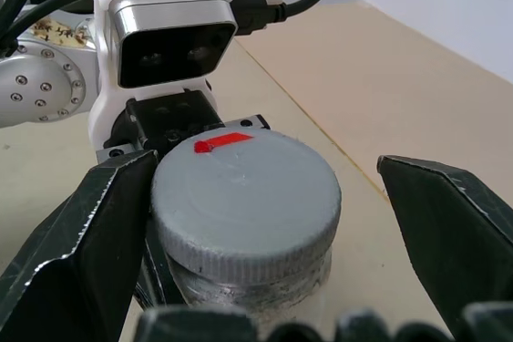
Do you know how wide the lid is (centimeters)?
4.4 cm.
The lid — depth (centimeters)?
8.4 cm.
